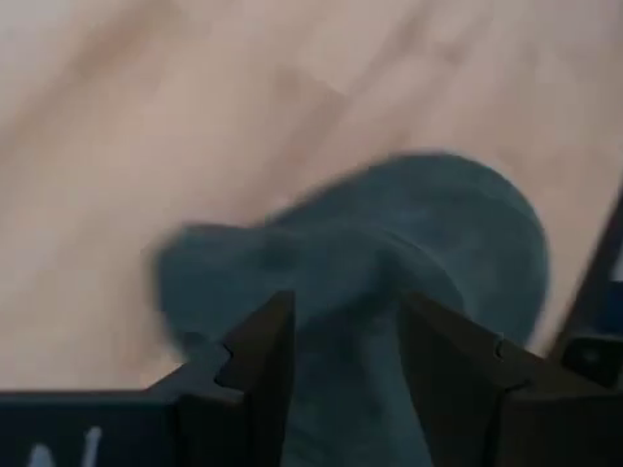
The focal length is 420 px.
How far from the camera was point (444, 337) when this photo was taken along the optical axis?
75 millimetres

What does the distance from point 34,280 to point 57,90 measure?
4.15 inches

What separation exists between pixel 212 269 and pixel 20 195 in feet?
0.36

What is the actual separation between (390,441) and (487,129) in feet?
0.71

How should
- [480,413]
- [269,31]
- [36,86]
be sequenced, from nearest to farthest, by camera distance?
[480,413] → [36,86] → [269,31]

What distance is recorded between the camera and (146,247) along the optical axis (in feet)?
0.74

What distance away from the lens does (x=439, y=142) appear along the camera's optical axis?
284 mm

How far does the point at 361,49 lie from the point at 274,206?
12.9 cm

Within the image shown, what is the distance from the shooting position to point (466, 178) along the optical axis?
0.807 feet

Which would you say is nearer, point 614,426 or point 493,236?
point 614,426

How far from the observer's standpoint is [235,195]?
242 millimetres

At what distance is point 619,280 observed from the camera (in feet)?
0.96

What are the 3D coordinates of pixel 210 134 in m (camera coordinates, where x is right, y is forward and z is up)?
(-0.059, 0.247, 0.058)

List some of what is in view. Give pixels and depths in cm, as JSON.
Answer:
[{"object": "hat", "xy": [436, 234], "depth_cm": 22.9}]

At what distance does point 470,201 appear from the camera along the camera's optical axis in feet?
0.79

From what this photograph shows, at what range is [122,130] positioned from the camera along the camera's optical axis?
23.5cm

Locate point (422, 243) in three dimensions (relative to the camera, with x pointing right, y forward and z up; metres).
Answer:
(0.059, 0.223, -0.005)

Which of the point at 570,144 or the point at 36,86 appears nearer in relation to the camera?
the point at 36,86
